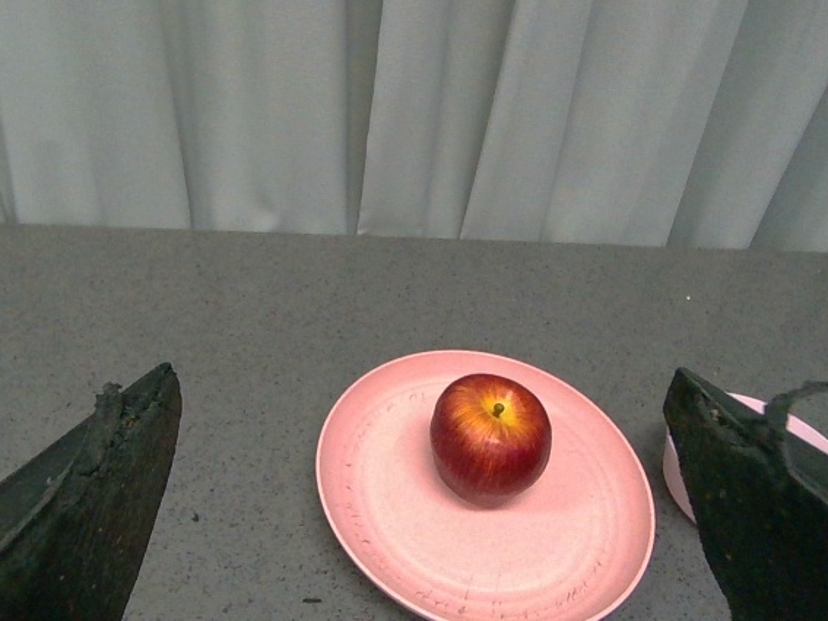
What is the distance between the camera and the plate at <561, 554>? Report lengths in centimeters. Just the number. 36.7
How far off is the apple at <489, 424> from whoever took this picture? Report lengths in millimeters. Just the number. 363
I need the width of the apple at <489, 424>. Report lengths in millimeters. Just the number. 76
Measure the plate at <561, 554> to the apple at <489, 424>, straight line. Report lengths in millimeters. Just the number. 96
